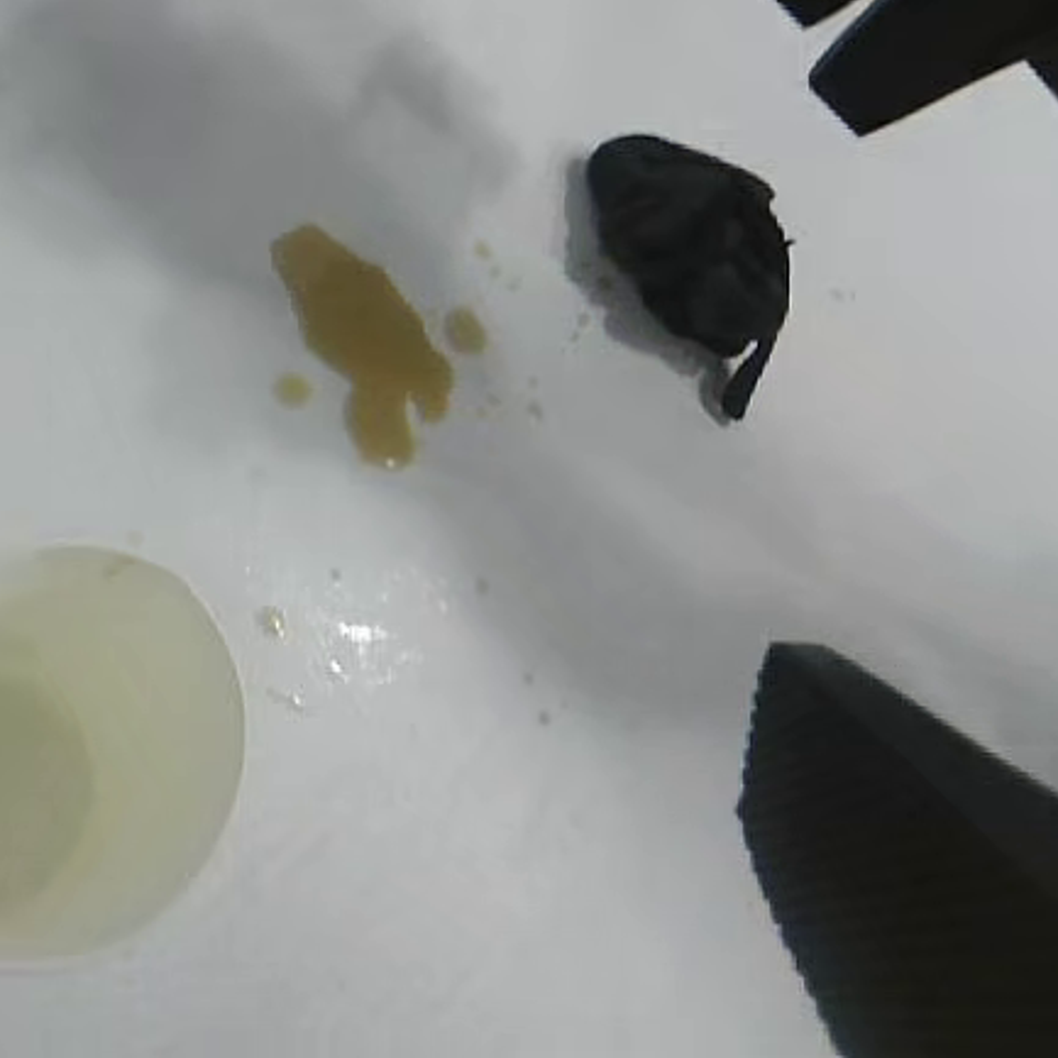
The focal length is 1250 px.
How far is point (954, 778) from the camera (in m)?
0.09
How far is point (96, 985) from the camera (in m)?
0.29
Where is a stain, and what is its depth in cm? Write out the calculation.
Pixel: (360, 326)
Opposite edges: (318, 227), (409, 419)
Apparent size = sqrt((409 - 318)^2 + (419 - 227)^2) = 212 px
Actual size: about 7.0 cm
Distance from the camera = focal length * actual size / apparent size = 1250 * 7.0 / 212 = 41.3 cm
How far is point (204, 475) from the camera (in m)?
0.35
